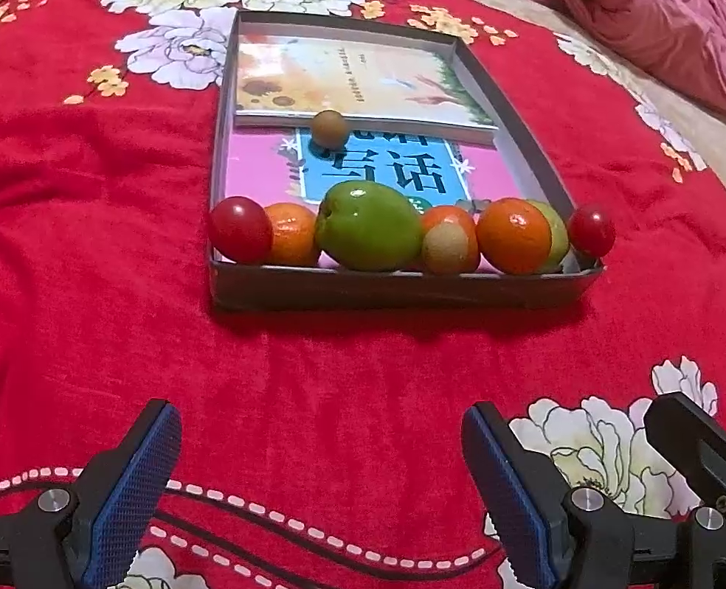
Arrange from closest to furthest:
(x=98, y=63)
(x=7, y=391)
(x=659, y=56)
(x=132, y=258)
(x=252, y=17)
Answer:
(x=7, y=391) < (x=132, y=258) < (x=98, y=63) < (x=252, y=17) < (x=659, y=56)

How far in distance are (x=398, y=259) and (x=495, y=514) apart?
133 millimetres

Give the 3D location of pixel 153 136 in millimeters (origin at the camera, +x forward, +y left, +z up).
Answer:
(265, 137, 105)

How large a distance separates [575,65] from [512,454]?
549 mm

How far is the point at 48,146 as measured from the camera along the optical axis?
24.3 cm

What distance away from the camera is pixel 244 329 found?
212 millimetres

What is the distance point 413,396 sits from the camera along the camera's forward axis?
21.7cm

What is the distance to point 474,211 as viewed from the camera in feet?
0.964

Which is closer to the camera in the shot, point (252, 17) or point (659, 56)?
point (252, 17)

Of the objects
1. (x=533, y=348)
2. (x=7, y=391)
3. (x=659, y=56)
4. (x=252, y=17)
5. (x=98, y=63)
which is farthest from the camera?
(x=659, y=56)

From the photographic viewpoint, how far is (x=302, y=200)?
0.265 m

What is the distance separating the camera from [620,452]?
217mm

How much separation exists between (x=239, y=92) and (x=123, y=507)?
0.298 meters

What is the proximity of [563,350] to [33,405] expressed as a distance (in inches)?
11.13

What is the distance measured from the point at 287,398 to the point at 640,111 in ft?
1.725

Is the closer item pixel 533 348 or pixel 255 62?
pixel 533 348

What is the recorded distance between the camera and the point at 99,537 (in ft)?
0.205

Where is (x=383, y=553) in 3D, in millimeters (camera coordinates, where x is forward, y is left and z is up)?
(174, -11, -112)

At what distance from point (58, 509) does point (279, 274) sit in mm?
145

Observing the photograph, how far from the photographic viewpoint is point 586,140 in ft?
1.251

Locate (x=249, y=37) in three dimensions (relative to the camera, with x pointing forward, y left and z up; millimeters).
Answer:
(356, 100, 233)

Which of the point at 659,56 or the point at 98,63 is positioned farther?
the point at 659,56

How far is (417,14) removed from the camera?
0.467 metres
